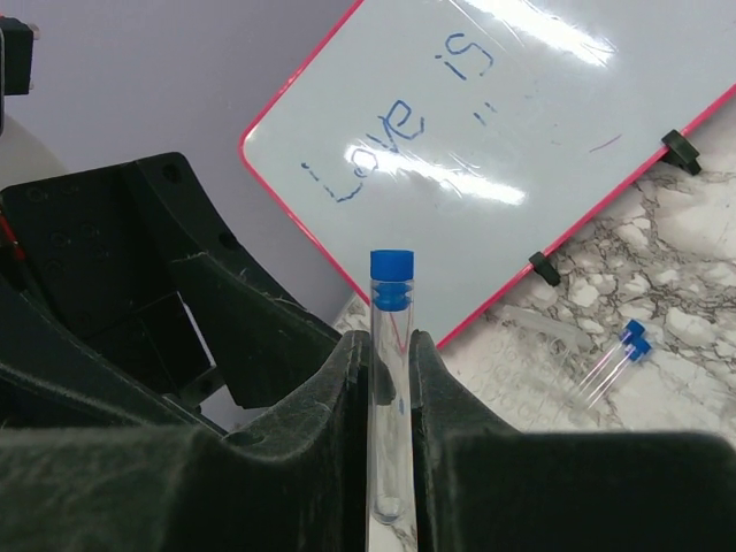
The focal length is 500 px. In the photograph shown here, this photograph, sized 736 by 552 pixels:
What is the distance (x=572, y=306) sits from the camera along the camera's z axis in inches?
16.92

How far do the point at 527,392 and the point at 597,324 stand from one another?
8.3 centimetres

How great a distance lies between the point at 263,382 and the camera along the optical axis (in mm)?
182

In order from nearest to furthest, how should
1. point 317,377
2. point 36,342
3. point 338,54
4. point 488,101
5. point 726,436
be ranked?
1. point 317,377
2. point 36,342
3. point 726,436
4. point 488,101
5. point 338,54

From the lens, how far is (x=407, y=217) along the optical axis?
484 millimetres

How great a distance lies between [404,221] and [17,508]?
461 mm

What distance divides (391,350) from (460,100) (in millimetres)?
371

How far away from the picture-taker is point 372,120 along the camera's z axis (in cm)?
48.3

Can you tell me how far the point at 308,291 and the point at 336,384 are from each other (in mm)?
590

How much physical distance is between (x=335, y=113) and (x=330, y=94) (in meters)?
0.018

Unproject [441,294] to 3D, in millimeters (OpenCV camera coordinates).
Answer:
(72, 18, 482)

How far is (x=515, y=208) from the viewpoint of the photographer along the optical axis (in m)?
0.451

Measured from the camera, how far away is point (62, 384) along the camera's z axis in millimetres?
125

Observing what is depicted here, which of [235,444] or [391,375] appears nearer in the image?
[235,444]

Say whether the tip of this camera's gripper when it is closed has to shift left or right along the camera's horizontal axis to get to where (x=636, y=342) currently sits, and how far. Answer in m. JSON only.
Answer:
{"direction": "right", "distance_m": 0.199}

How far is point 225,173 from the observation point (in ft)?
1.937

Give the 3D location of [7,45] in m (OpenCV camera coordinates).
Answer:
(-0.111, -0.071, 0.163)

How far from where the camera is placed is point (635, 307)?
0.388 m

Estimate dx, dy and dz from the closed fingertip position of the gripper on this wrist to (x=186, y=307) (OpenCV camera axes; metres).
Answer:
(-0.077, -0.008, 0.051)

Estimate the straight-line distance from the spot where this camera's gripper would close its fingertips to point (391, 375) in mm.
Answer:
10

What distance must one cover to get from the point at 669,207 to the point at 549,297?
12.9 centimetres

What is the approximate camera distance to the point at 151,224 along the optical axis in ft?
0.586

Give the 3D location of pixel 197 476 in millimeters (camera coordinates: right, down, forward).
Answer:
(-12, 14, 35)

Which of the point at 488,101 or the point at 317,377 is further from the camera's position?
the point at 488,101

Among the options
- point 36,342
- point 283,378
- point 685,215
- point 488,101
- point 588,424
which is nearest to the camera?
point 36,342

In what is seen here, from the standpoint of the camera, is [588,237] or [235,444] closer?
[235,444]

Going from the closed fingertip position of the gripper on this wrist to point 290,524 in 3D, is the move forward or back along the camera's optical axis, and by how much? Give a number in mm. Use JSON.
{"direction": "back", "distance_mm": 93}
